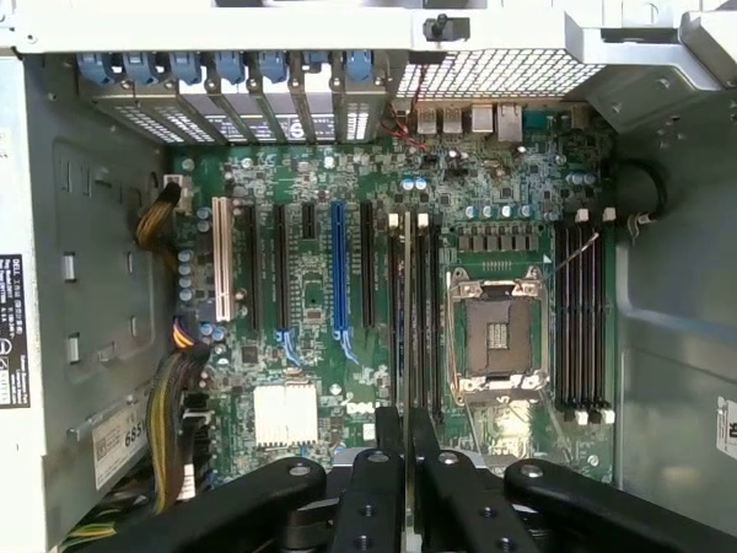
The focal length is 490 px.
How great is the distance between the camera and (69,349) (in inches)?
8.71

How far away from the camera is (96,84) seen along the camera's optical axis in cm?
22.8

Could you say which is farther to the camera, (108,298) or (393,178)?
(393,178)

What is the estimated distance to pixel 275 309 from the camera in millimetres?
346

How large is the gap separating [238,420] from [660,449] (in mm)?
290

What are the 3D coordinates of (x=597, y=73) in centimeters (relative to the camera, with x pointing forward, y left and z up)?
(26.9, -12.8, 11.4)

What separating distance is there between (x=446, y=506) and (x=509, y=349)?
285mm

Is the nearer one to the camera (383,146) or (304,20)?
(304,20)

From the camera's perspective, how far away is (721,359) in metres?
0.263

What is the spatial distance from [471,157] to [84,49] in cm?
24.8

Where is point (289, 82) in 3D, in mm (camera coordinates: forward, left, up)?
(235, 39, 95)

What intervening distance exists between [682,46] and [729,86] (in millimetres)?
28

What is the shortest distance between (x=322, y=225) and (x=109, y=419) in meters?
0.181

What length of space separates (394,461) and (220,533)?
42mm

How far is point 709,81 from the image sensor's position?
8.74 inches

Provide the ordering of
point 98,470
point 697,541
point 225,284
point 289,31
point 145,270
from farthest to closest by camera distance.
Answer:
1. point 225,284
2. point 145,270
3. point 98,470
4. point 289,31
5. point 697,541

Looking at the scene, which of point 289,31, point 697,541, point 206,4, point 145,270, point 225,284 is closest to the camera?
point 697,541

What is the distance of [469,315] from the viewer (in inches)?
14.01

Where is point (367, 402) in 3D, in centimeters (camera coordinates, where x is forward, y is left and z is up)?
(35.7, 0.0, -9.3)

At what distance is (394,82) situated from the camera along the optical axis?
0.281 meters

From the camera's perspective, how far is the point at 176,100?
9.43 inches

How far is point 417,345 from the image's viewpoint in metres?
0.355

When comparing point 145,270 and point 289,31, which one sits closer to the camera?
point 289,31
